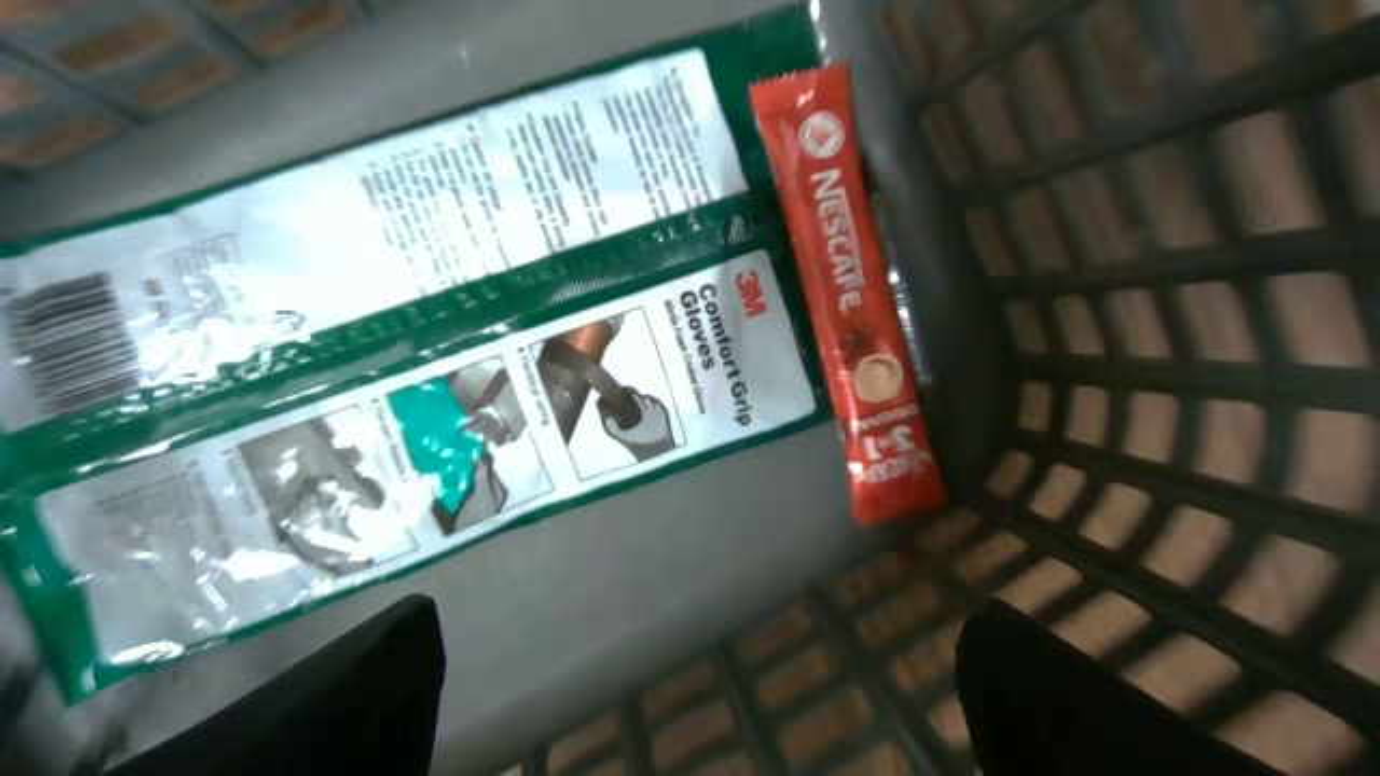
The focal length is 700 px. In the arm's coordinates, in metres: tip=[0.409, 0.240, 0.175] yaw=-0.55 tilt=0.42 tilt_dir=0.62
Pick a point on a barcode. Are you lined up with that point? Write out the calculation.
Barcode: at (70, 333)
Where the gripper would land: (621, 458)
Error right in the picture ≈ -0.162 m
Error up in the picture ≈ 0.041 m
Picture right, in the arm's axes = (cos(yaw), sin(yaw)) = (cos(-0.55), sin(-0.55)) = (0.853, -0.523)
Picture up, in the arm's axes = (-sin(yaw), cos(yaw)) = (0.523, 0.853)
Move = error right * picture right + error up * picture up = -0.162 * (0.853, -0.523) + 0.041 * (0.523, 0.853) = (-0.117, 0.120) m
New position = tip + move = (0.409, 0.240) + (-0.117, 0.120) = (0.292, 0.360) m
Distance to move = sqrt((-0.117)^2 + 0.120^2) = 0.168 m
Lined up (within 0.02 m)? 0.168 >= 0.02, so no
